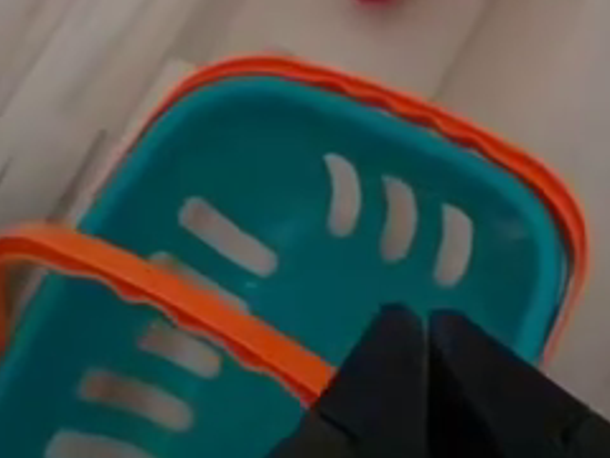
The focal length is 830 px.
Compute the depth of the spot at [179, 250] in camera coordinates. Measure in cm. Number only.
34.5
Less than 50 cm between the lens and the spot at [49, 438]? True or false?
True.
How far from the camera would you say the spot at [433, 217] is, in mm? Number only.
367
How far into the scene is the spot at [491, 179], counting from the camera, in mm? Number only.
272
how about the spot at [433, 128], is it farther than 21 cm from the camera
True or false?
True.
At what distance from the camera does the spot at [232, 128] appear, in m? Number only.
0.317
